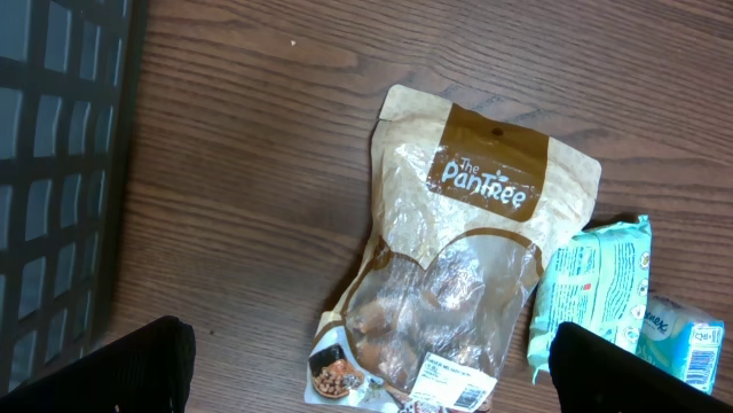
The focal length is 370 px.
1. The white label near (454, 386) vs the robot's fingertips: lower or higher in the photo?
lower
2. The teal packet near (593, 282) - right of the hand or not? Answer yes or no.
yes
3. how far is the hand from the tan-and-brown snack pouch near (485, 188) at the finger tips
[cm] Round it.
approximately 16 centimeters
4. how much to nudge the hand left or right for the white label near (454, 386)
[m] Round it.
right 0.06 meters
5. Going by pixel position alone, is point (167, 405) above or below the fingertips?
below
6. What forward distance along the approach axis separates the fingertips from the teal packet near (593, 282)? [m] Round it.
approximately 0.14 meters
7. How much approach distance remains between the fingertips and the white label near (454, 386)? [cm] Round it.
approximately 10 centimeters
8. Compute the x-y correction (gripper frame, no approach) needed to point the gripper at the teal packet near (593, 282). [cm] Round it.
right 16 centimeters, then down 9 centimeters
